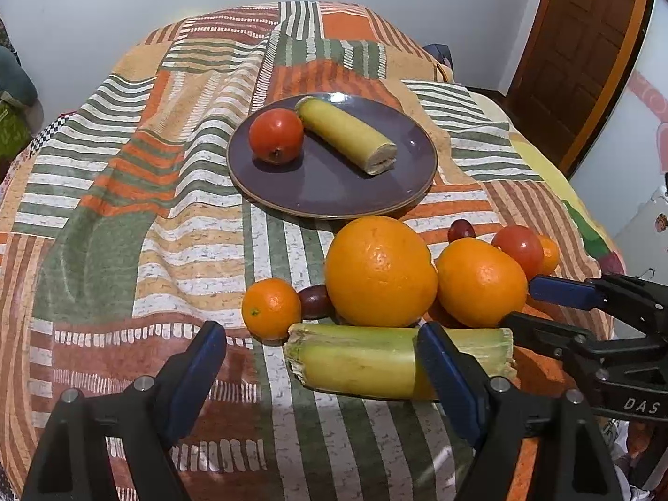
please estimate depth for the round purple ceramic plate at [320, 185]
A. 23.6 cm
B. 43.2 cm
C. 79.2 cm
A.
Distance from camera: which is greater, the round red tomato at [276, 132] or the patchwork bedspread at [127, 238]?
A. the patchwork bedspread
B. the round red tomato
B.
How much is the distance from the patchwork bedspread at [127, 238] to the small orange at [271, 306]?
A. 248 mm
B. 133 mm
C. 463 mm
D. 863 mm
B.
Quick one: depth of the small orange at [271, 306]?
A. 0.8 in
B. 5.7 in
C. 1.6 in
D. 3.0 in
B.
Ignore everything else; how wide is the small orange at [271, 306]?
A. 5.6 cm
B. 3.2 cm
B.
